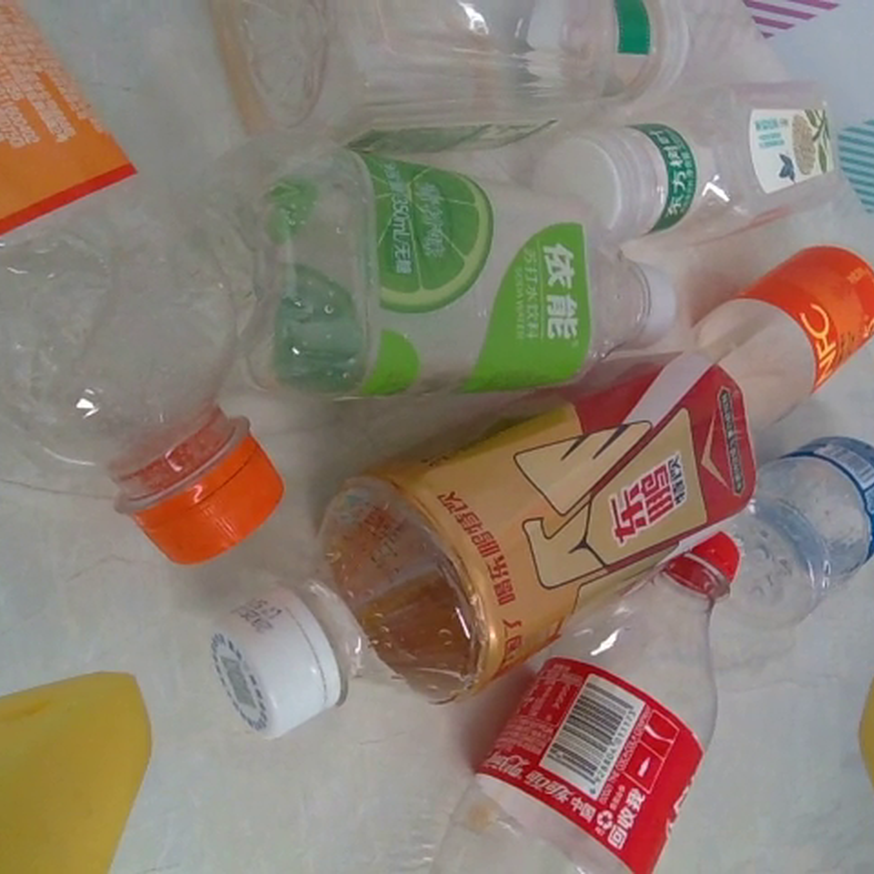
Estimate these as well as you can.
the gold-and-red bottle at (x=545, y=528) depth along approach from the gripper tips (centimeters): 8.4
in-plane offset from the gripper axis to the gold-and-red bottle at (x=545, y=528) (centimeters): right: 1.1, down: 2.7
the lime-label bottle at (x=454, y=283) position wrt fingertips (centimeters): left: 1.1, up: 3.1, forward: 10.2
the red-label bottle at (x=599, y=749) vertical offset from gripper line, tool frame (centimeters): down: 10.7
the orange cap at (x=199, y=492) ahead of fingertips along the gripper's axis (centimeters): 5.8
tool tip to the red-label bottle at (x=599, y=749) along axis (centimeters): 8.5
